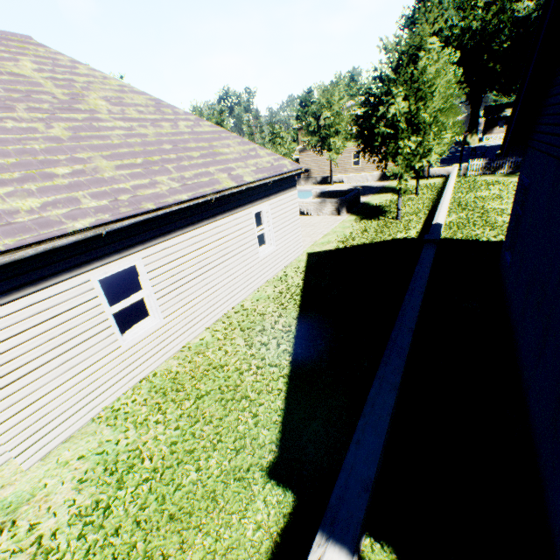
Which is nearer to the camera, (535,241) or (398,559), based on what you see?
(398,559)

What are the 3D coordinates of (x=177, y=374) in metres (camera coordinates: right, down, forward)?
(-2.28, 2.09, 6.22)

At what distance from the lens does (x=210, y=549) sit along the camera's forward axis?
335 cm

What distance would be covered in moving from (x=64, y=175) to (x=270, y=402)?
5688 mm

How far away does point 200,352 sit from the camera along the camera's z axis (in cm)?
686

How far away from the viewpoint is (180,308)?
6.90 m

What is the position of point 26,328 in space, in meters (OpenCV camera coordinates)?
(-3.97, 0.76, 4.38)

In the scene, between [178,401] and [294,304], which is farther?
[294,304]

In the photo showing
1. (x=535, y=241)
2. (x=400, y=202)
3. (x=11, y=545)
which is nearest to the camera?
(x=11, y=545)

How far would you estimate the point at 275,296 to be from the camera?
8.86 meters

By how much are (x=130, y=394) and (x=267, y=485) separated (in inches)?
140

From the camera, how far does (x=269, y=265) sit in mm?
10039

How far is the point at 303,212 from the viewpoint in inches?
728

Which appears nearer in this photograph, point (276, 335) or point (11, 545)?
point (11, 545)

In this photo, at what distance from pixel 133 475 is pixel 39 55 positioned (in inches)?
405

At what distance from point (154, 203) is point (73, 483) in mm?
4979

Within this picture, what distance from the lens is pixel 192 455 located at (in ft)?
14.4

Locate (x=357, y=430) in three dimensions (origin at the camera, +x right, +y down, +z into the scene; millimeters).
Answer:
(1019, 1975, 3686)

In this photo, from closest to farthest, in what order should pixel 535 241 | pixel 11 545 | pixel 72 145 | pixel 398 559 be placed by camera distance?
1. pixel 398 559
2. pixel 11 545
3. pixel 535 241
4. pixel 72 145

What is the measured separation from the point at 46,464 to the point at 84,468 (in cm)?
75

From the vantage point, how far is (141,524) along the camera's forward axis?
3688mm

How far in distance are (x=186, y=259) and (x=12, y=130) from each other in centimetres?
394

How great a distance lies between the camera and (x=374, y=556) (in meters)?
3.09
